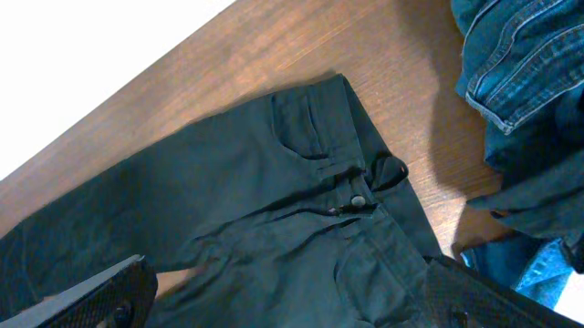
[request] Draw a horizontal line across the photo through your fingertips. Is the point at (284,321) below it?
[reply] Yes.
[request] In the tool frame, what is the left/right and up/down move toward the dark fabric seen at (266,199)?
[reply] You'd move 3.4cm left and 15.3cm down.
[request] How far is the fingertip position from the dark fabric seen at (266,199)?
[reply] Distance is 33.3cm.
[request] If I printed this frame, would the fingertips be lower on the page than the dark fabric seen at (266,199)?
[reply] Yes.
